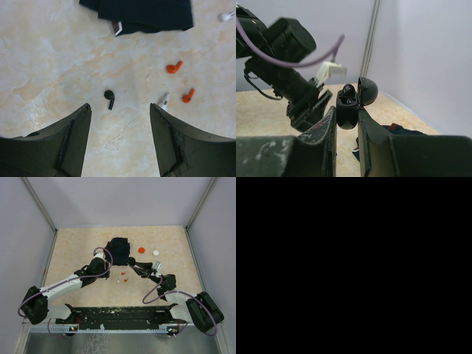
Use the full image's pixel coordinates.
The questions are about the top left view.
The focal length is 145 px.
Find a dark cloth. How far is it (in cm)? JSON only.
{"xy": [148, 12], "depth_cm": 20.5}
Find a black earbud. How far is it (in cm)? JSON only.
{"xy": [109, 96], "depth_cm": 23.2}
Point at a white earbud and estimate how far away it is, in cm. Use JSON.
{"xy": [164, 100], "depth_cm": 24.3}
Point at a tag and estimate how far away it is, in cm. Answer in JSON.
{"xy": [117, 27], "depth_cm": 22.2}
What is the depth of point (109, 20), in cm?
21.1
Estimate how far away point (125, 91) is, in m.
0.24
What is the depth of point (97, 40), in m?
0.23
